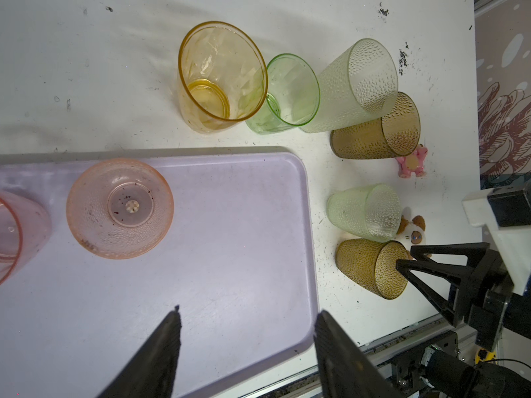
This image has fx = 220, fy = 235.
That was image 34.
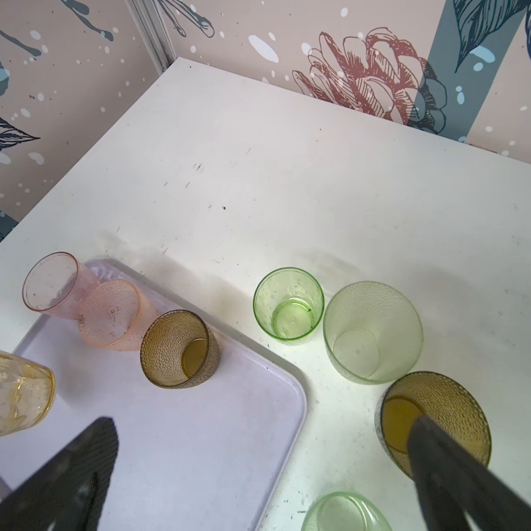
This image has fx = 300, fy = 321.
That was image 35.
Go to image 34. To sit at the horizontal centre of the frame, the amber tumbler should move left.
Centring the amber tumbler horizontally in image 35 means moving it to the right.
